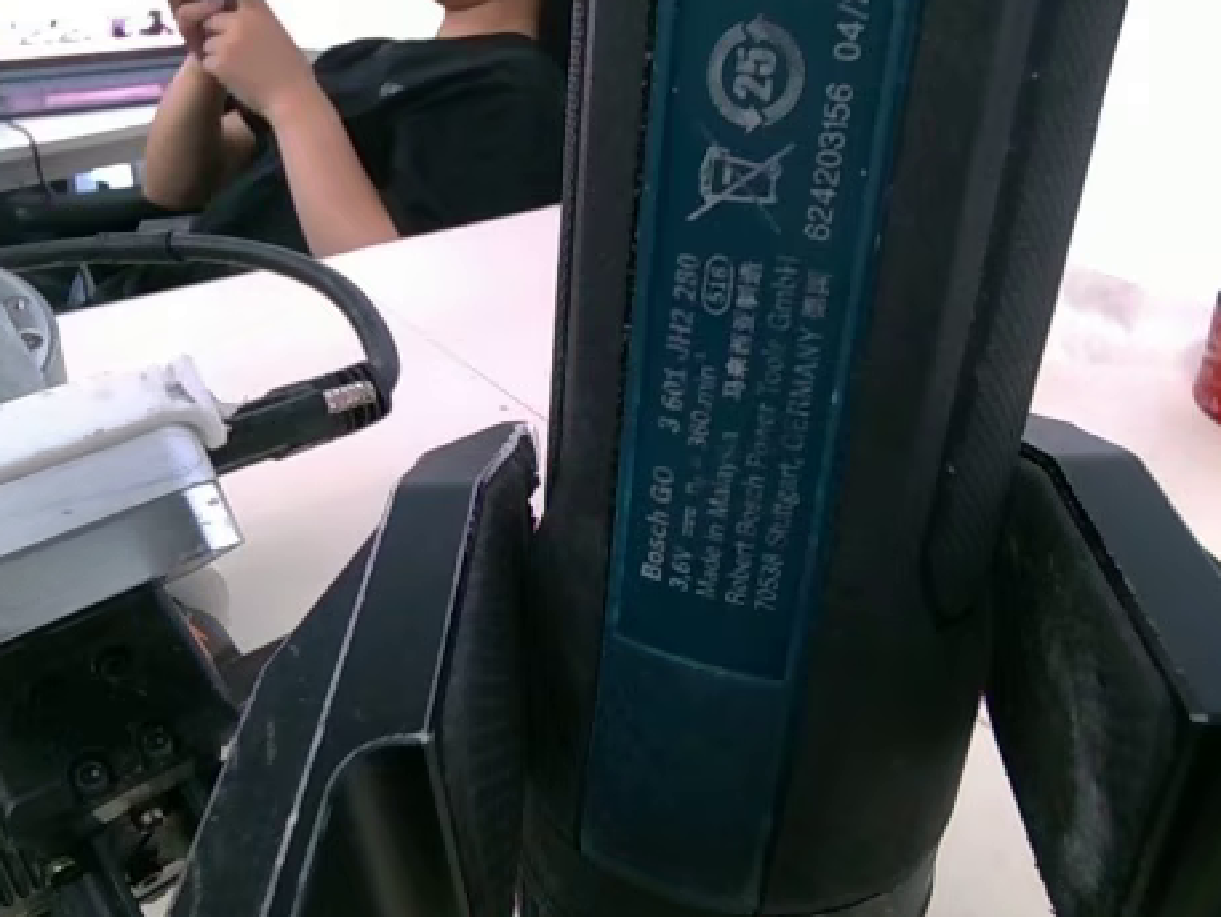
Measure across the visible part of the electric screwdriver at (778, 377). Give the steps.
Real size ~ 3.1 cm
Opposite edges: (559, 362), (1029, 396)
Apparent size = sqrt((1029 - 559)**2 + (396 - 362)**2) = 471 px
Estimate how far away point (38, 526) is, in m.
0.12
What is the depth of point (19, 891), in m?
0.14
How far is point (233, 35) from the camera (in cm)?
90.3
